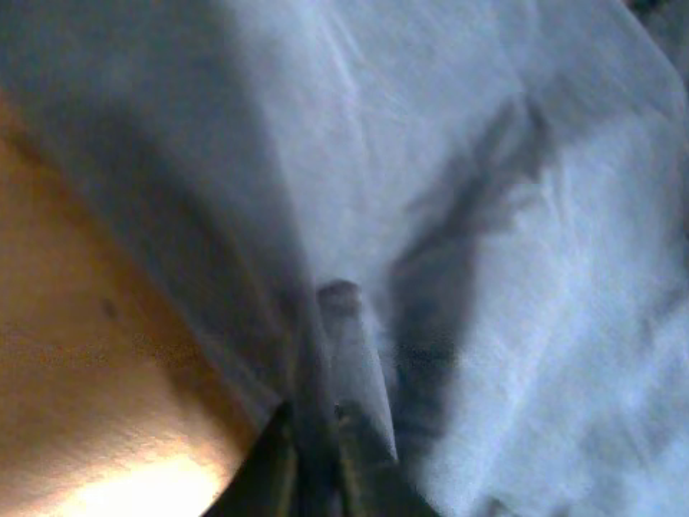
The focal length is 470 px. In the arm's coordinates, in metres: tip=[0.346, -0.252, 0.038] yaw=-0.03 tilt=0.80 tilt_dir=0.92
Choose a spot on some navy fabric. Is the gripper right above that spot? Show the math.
Navy fabric: pixel (488, 216)
Spot straight below the gripper: (232, 397)
Gap right in the image: about 0.101 m
Gap up in the image: about 0.066 m
Image right, in the arm's axes = (cos(yaw), sin(yaw)) = (cos(-0.03), sin(-0.03)) = (1.000, -0.030)
Image up, in the arm's axes = (-sin(yaw), cos(yaw)) = (0.030, 1.000)
Move = gap right * image right + gap up * image up = 0.101 * (1.000, -0.030) + 0.066 * (0.030, 1.000) = (0.103, 0.063) m
Target = tip + move = (0.346, -0.252) + (0.103, 0.063) = (0.449, -0.189) m
Distance to move = sqrt(0.103^2 + 0.063^2) = 0.121 m
Lined up (within 0.02 m)? 0.121 >= 0.02, so no
